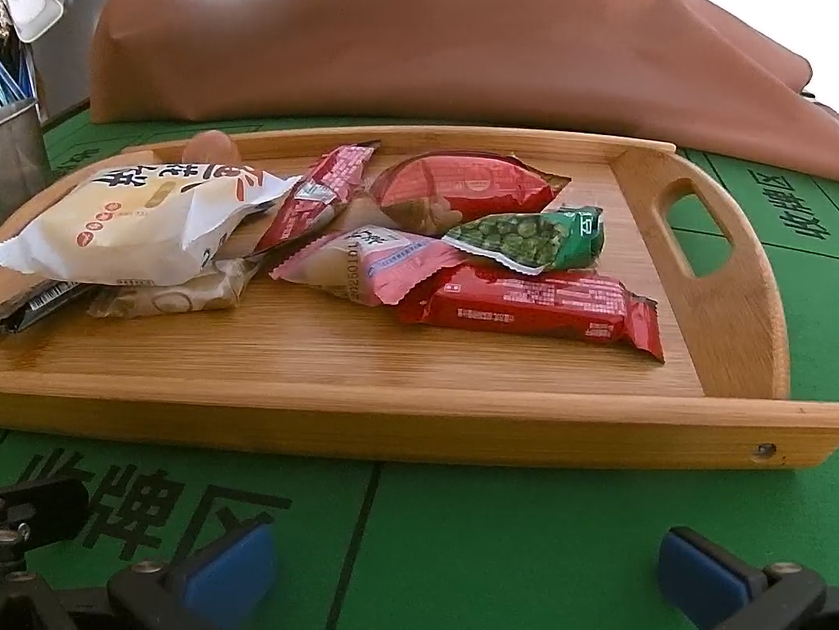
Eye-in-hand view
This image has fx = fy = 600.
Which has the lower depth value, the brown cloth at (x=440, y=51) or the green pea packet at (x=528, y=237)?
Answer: green pea packet
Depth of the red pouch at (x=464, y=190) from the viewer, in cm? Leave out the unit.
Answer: 23.9
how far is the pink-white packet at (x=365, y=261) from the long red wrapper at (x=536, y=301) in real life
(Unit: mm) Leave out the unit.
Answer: 62
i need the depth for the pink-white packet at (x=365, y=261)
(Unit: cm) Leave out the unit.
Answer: 20.4
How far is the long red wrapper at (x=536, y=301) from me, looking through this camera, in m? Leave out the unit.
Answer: 0.205
